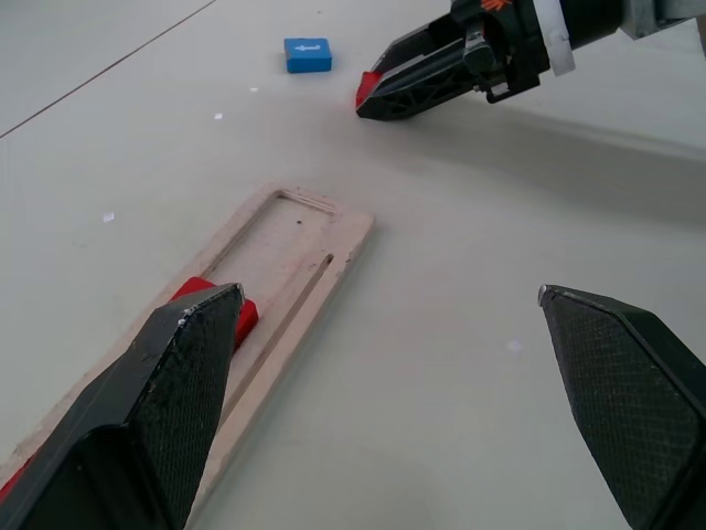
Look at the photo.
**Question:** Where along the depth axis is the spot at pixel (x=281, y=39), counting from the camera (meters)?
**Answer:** The depth is 0.314m.

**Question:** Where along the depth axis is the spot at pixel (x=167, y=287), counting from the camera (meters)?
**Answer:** The depth is 0.172m.

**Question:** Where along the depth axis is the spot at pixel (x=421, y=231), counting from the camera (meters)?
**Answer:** The depth is 0.198m.

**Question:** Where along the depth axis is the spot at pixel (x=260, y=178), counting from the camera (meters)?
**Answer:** The depth is 0.217m.

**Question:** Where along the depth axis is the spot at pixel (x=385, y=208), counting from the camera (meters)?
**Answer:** The depth is 0.206m.

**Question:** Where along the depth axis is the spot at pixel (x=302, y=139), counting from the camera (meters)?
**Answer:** The depth is 0.238m.

